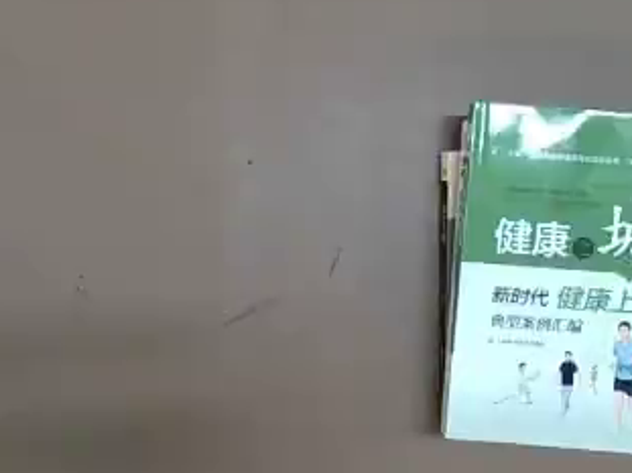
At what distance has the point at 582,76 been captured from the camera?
604 millimetres

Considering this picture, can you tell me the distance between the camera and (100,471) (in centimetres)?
58.9

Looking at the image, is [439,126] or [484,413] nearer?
[484,413]

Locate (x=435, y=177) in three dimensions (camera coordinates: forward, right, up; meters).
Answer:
(0.600, 0.089, 0.044)

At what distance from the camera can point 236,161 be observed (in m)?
0.592

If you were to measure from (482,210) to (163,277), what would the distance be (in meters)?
0.238

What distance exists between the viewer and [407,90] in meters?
0.598

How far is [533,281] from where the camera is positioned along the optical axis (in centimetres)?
56.3

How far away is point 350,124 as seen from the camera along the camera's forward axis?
1.956 ft

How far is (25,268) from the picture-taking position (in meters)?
0.584

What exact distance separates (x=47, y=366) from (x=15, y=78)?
220mm

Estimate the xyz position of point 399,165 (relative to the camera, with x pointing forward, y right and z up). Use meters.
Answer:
(0.598, 0.061, 0.053)

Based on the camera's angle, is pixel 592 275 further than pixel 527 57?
No

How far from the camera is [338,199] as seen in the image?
1.957 feet

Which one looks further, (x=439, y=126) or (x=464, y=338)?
(x=439, y=126)

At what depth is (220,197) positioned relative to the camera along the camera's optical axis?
1.941 ft

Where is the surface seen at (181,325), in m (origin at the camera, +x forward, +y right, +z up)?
(0.591, -0.102, -0.068)

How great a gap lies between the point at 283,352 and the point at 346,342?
4.8 cm

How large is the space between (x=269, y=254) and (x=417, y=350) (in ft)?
0.439

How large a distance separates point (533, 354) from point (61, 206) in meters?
0.362

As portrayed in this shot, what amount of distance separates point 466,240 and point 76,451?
13.10 inches
